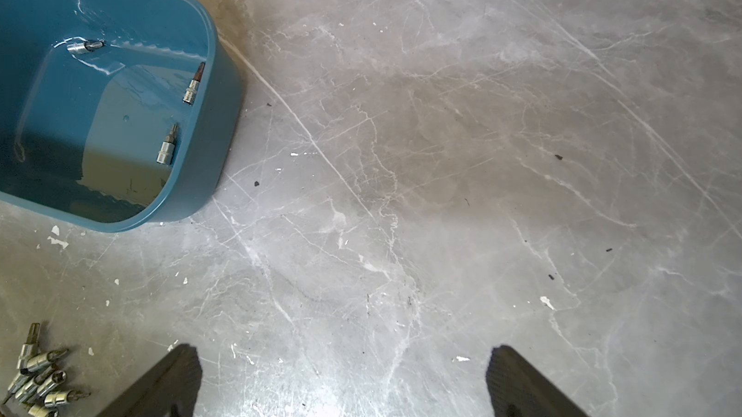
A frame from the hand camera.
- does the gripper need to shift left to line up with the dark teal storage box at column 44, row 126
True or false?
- True.
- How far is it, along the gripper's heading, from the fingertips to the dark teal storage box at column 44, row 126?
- 231 mm.
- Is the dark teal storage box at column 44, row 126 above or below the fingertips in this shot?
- Above.
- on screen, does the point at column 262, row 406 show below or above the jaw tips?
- Below.
